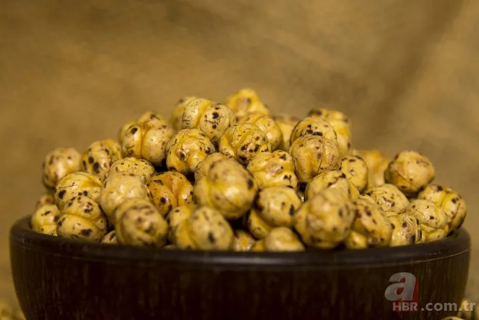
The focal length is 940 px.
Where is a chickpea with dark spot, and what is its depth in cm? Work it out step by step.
Pixel: (207, 117)
Edge pixels: (176, 112), (235, 123)
Size in pixels = √((235 - 176)² + (123 - 112)²) = 60 px
Physical size ≈ 1.3 cm
Depth = focal length · physical size / size in pixels = 940 · 1.3 / 60 = 20.4 cm
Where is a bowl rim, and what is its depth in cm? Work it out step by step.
Pixel: (236, 258)
Edge pixels: (13, 248), (466, 251)
Size in pixels = √((466 - 13)² + (251 - 248)²) = 453 px
Physical size ≈ 7.8 cm
Depth = focal length · physical size / size in pixels = 940 · 7.8 / 453 = 16.2 cm
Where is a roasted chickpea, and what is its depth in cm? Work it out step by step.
Pixel: (227, 189)
Edge pixels: (196, 182), (255, 194)
Size in pixels = √((255 - 196)² + (194 - 182)²) = 60 px
Physical size ≈ 1.1 cm
Depth = focal length · physical size / size in pixels = 940 · 1.1 / 60 = 17.2 cm
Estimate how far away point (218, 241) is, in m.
0.16
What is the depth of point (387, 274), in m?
0.17
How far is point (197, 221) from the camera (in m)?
0.17
